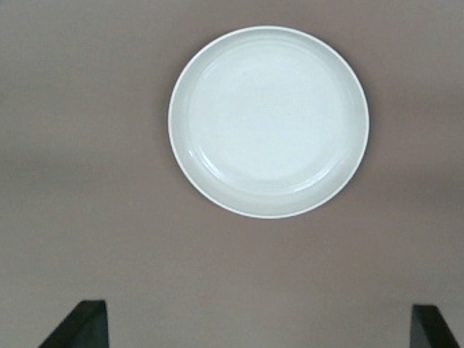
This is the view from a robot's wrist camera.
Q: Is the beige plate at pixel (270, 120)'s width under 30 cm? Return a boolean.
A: true
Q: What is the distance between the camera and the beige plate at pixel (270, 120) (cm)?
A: 53
